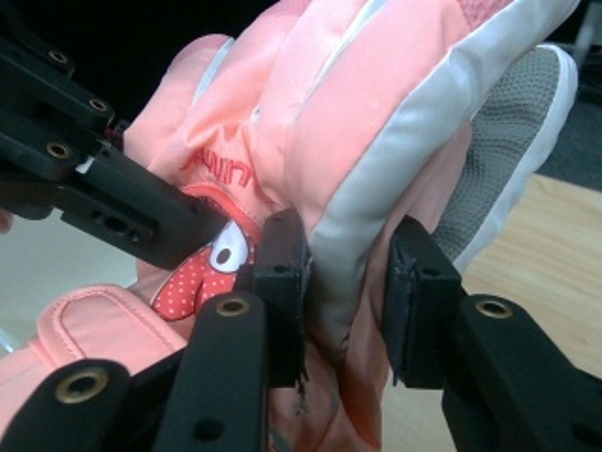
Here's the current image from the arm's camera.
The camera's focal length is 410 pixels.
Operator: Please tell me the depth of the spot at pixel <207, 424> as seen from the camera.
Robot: roughly 47 millimetres
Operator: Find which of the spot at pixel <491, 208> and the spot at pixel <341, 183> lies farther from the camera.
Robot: the spot at pixel <491, 208>
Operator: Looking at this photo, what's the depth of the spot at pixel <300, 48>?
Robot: roughly 91 millimetres
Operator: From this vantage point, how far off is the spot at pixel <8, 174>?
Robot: roughly 87 millimetres
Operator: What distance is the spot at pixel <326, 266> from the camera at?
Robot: roughly 87 millimetres
